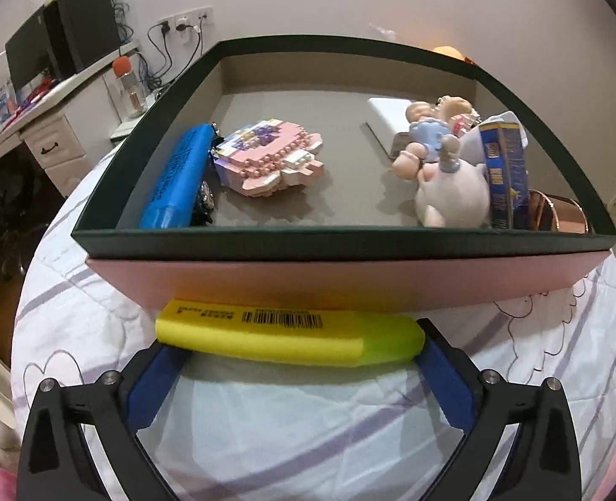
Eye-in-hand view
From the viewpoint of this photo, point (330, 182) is 6 inches away.
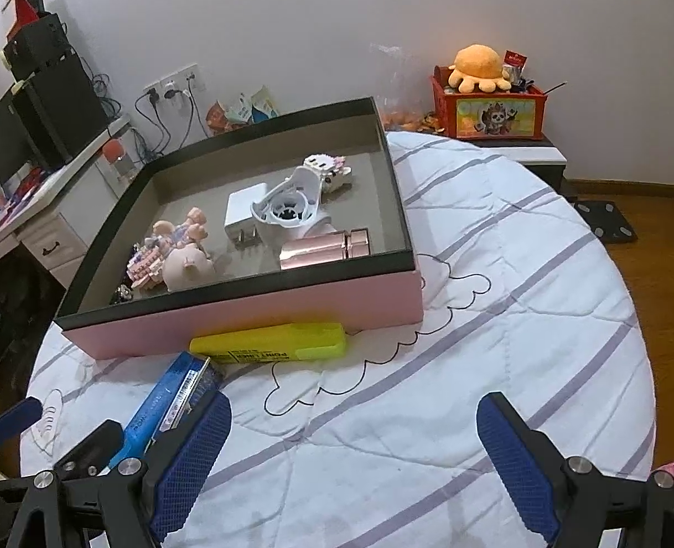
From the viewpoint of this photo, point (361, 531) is 5 inches away.
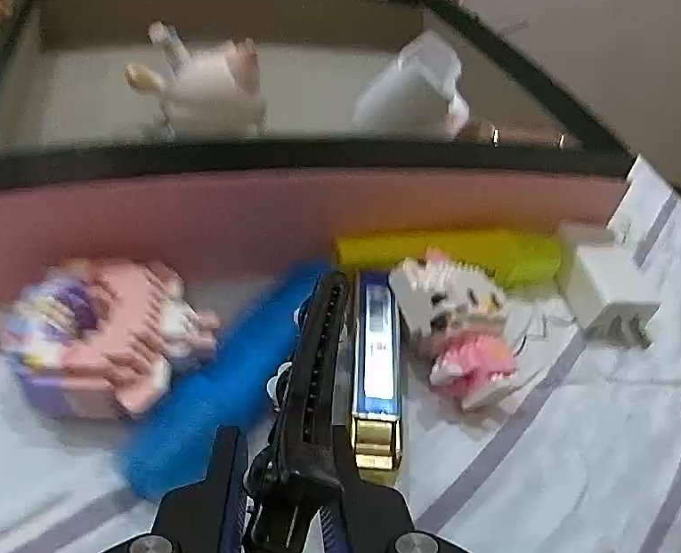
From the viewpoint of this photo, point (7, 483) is 5 inches away.
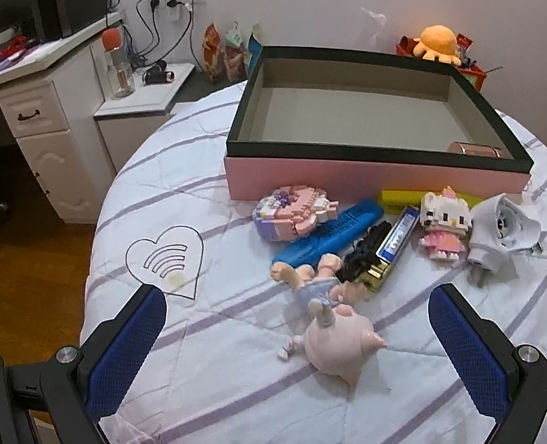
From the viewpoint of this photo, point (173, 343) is 7 inches away.
